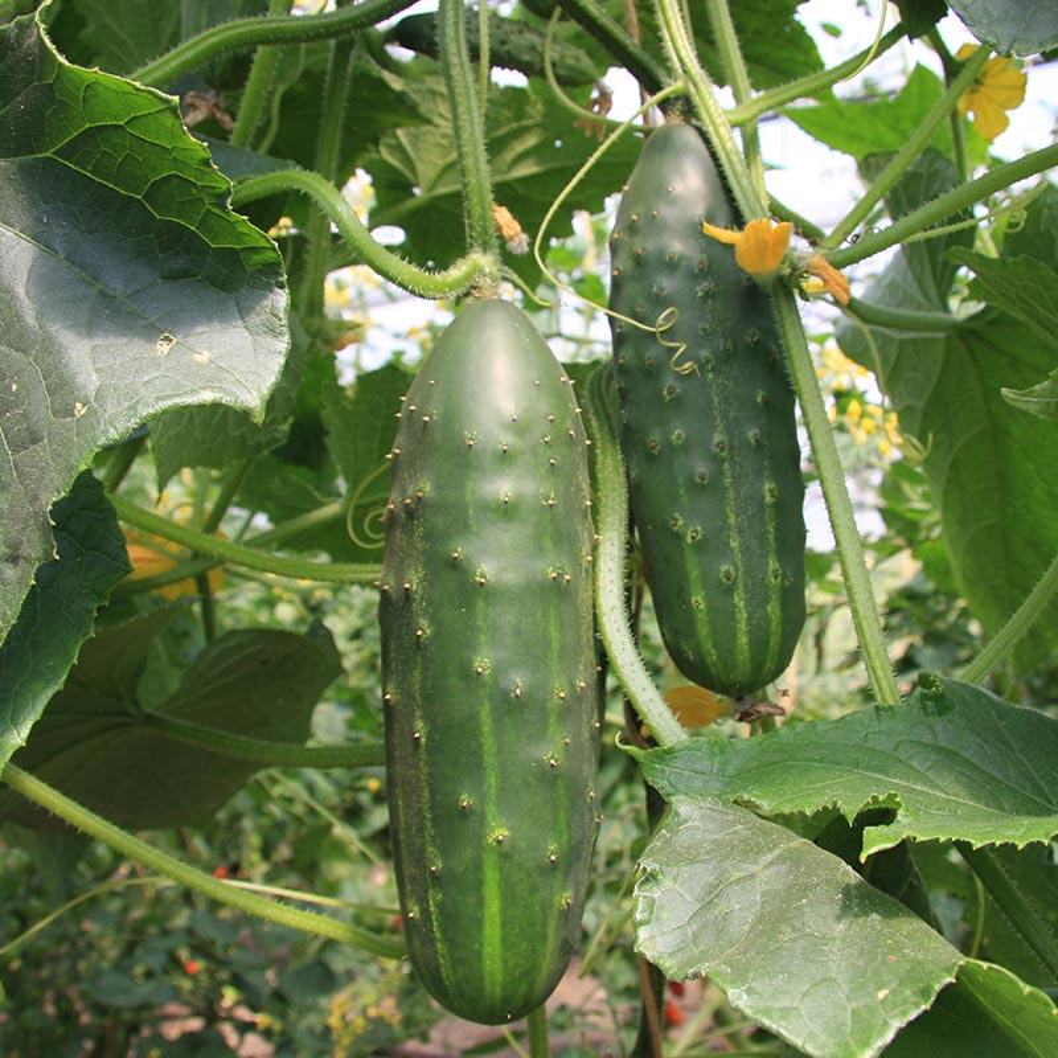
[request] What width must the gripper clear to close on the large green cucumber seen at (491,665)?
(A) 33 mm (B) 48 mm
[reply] B
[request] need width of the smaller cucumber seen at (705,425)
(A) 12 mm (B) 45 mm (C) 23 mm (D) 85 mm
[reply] B
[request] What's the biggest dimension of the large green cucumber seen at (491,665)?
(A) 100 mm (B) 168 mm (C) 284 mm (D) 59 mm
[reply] B
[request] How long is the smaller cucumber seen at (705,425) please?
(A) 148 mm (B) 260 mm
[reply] A
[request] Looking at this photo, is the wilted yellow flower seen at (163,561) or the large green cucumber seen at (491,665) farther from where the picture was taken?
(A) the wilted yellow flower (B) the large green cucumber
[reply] A
